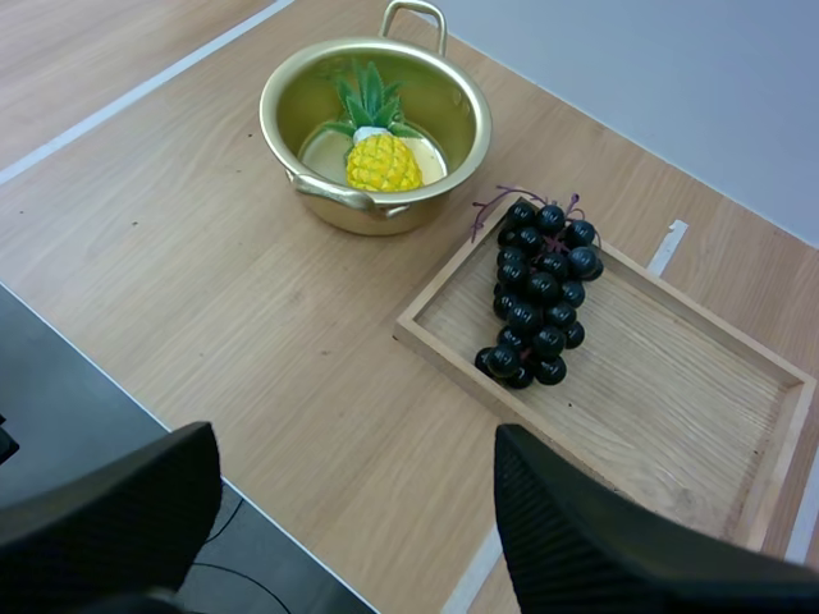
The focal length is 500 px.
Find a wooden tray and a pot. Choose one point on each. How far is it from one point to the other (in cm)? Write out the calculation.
Wooden tray: pixel (666, 398), depth ≈ 34.9 cm
Pot: pixel (398, 215), depth ≈ 34.0 cm
Difference across the image ≈ 22.8 cm
Depth difference = 34.9 - 34.0 = 0.9 cm
Total distance = √(difference across the image² + depth difference²) = √(22.8² + 0.9²) = 22.8 cm
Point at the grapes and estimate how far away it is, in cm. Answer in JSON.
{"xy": [540, 288], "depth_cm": 31.6}
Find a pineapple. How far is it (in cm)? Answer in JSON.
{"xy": [381, 159], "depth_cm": 35.3}
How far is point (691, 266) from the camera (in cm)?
41.5
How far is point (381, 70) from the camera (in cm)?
40.2
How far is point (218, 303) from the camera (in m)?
0.351
